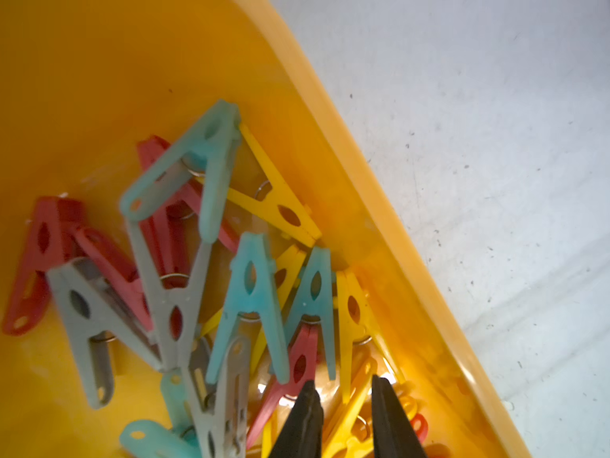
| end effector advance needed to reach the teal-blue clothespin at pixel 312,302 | 1.3 in |
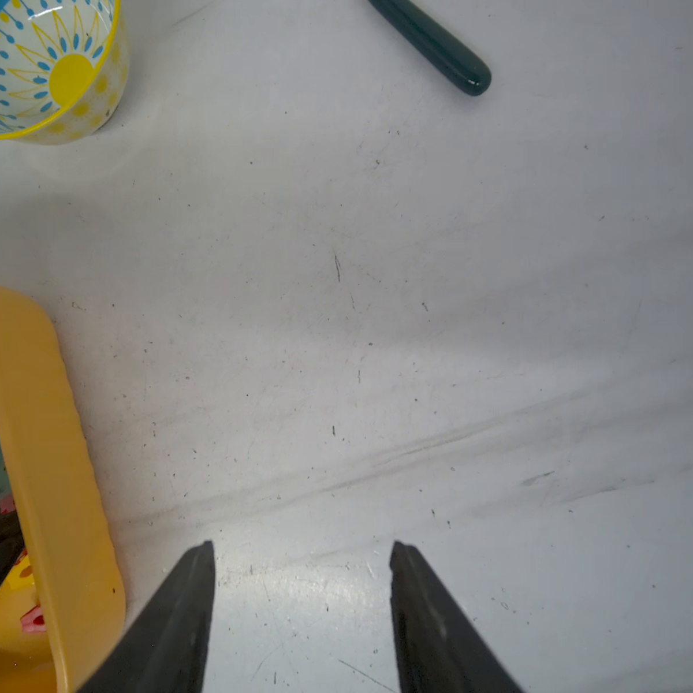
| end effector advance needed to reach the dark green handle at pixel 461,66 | 7.2 in |
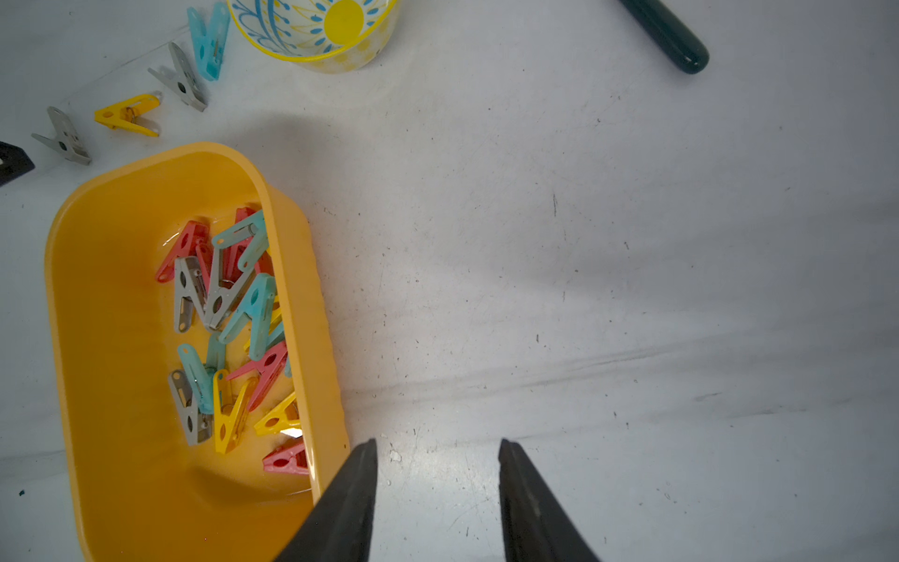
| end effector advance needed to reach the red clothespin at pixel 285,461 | 3.5 in |
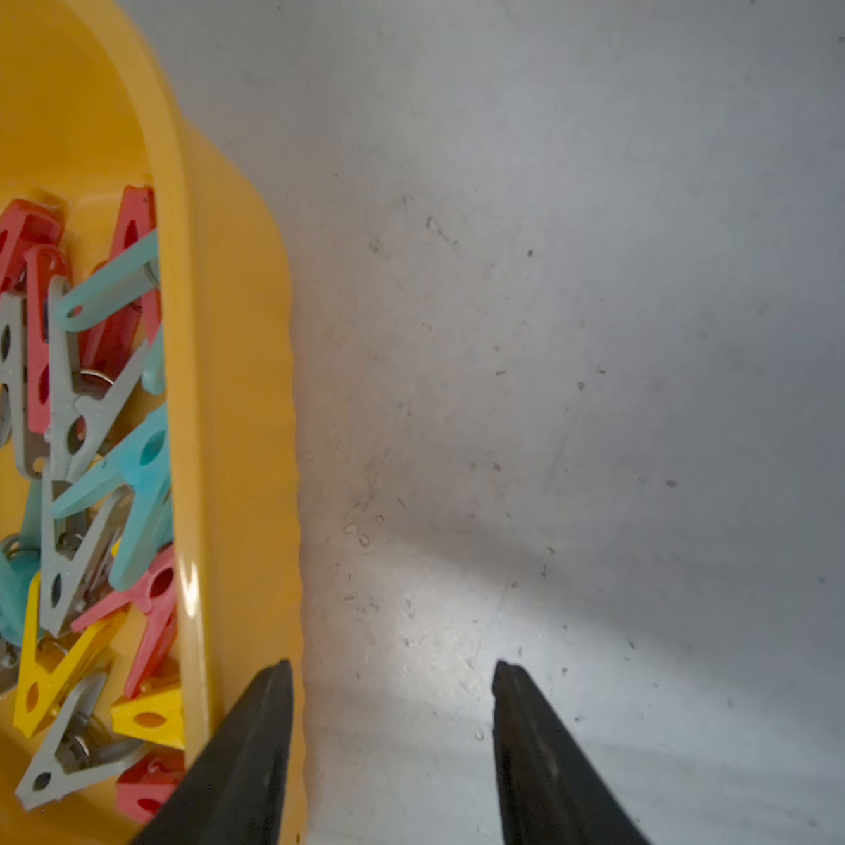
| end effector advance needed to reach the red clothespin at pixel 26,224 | 4.1 in |
